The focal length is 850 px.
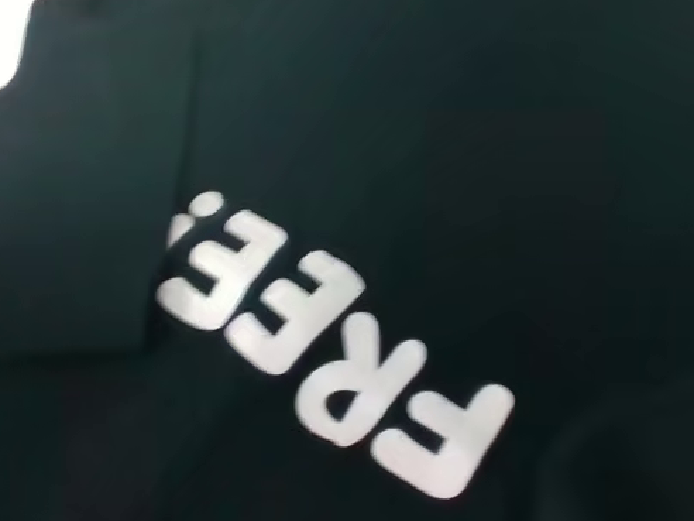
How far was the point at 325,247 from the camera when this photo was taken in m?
0.35

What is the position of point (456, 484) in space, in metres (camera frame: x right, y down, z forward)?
(0.036, 0.075, 0.284)

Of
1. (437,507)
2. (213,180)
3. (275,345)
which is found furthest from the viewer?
(213,180)

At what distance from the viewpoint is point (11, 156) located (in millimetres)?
413

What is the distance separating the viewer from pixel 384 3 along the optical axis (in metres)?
0.41

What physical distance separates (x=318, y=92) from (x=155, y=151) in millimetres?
80

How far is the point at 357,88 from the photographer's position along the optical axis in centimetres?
38.8

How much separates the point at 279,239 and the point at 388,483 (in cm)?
11.4

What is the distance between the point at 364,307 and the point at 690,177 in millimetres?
132

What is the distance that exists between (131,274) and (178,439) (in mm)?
81

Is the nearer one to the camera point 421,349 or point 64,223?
point 421,349

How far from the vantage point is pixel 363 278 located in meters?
0.34

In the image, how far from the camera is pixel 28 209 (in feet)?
1.29

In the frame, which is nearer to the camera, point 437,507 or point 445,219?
point 437,507

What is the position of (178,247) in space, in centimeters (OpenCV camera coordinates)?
(-7.2, -0.5, 36.4)

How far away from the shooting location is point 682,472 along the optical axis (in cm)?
27.2

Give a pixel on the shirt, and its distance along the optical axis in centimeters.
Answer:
(560, 98), 36.0 centimeters

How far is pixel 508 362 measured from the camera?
30.4 cm
